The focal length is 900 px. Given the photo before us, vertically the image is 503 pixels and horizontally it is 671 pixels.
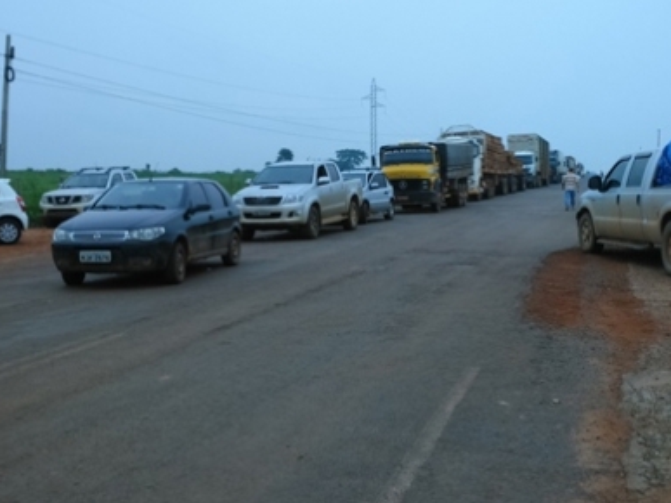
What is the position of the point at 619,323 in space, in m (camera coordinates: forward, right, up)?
(9.14, 2.89, -0.73)

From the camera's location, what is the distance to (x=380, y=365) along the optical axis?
7426 millimetres

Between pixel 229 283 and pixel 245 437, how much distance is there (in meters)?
7.35

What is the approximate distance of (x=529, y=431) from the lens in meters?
5.64

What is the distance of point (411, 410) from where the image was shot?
6100 mm

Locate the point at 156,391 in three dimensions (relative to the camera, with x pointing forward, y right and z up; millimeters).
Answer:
(6675, -1311, -1025)

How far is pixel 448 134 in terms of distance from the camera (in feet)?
148

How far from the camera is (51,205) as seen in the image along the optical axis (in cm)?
2754

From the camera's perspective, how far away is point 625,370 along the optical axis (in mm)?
7129

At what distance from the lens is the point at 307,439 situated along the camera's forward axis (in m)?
5.52

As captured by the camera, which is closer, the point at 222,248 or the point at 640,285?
the point at 640,285

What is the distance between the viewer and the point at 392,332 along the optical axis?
348 inches

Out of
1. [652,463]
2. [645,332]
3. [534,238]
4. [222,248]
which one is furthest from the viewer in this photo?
[534,238]

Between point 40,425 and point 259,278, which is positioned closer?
point 40,425

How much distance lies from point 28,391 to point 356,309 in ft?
14.1

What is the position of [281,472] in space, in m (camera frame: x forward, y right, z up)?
(4.97, -0.29, -1.21)

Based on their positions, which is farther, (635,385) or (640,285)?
(640,285)

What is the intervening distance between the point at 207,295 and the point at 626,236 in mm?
6818

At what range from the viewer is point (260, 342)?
27.6 feet

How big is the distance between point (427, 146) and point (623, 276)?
20716 mm

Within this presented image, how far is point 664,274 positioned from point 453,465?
8898 mm

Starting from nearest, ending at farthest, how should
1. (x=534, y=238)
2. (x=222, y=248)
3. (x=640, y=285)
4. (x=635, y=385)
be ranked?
(x=635, y=385) → (x=640, y=285) → (x=222, y=248) → (x=534, y=238)

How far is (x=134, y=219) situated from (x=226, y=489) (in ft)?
27.5
